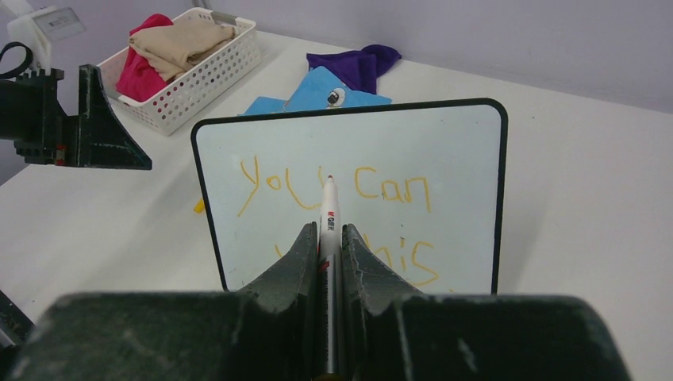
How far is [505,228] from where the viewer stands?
0.432 meters

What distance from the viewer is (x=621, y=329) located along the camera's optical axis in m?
0.347

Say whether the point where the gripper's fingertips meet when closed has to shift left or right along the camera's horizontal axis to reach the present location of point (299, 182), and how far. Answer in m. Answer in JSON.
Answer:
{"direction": "left", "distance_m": 0.033}

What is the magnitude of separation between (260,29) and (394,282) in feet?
2.956

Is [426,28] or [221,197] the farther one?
[426,28]

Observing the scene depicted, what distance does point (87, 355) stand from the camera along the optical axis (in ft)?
0.099

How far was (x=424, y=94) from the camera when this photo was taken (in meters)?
0.612

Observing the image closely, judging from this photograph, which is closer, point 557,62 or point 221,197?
point 221,197

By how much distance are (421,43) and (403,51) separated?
0.141 feet

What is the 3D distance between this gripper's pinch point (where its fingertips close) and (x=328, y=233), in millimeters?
9

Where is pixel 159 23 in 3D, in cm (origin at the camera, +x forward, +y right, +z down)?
(69.6, -35.8, -34.5)

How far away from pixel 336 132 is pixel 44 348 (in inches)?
11.71

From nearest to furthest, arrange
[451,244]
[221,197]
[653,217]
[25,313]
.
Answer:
[451,244] → [221,197] → [653,217] → [25,313]

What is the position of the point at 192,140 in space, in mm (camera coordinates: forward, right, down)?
(347, -145, -53)

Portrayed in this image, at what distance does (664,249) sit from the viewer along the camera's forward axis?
39.0 centimetres

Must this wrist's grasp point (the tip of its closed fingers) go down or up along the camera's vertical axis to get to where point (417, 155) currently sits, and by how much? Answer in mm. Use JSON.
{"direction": "up", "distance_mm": 49}

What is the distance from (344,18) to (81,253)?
2.068 feet

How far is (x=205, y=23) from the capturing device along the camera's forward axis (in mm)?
717

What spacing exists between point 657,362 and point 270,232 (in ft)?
1.304

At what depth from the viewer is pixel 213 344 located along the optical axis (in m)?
0.032

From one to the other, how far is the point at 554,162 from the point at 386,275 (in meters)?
0.499

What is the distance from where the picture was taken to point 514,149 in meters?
0.507

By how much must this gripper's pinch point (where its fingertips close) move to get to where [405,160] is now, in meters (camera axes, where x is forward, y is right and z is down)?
(0.165, 0.067, -0.045)

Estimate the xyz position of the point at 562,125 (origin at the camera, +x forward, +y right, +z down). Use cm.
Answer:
(52.3, 35.0, -10.2)

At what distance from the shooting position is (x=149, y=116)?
0.594 m

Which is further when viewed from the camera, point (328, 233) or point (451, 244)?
point (451, 244)

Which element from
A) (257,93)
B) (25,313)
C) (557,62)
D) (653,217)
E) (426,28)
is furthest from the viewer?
(257,93)
